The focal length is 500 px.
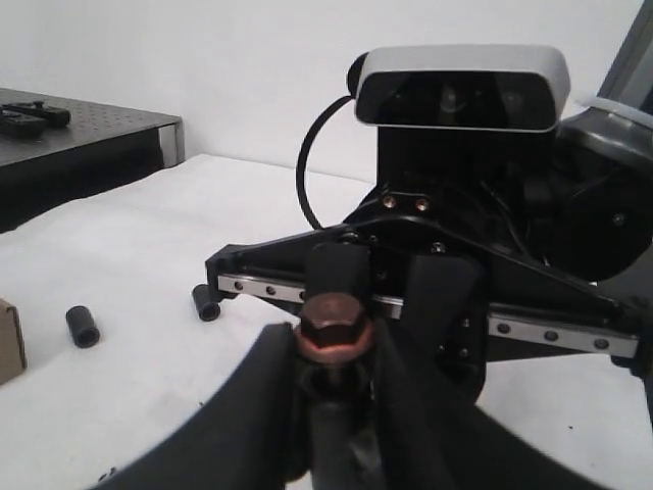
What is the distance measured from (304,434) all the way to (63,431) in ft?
0.815

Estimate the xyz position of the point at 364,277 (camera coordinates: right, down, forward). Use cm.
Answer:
(1.2, 1.8, 16.5)

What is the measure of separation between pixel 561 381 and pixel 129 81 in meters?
0.823

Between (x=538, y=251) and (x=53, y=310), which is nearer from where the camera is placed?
(x=538, y=251)

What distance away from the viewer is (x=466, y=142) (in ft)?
0.605

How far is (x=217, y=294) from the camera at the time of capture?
20.4cm

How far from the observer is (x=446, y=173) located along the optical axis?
0.198 m

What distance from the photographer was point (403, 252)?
0.179 meters

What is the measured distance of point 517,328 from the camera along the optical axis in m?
0.165

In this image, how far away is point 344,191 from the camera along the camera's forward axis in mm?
735

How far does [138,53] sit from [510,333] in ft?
2.832

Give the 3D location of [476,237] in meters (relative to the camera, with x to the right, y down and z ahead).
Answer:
(0.053, 0.005, 0.180)

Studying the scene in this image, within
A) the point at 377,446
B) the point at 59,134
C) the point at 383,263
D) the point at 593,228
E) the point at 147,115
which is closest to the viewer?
the point at 377,446

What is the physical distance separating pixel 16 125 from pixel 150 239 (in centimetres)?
27.4

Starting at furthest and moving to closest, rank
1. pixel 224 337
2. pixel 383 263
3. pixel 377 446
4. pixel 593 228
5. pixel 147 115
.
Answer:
1. pixel 147 115
2. pixel 224 337
3. pixel 593 228
4. pixel 383 263
5. pixel 377 446

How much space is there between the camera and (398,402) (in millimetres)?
87

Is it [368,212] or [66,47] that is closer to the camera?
[368,212]

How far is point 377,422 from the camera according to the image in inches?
4.36

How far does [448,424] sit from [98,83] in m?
0.990

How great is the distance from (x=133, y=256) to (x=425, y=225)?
1.317 ft

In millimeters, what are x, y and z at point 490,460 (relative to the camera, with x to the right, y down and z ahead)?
(21, 30, 65)

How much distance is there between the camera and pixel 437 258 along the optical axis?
16.2 cm

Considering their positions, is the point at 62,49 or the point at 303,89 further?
the point at 62,49
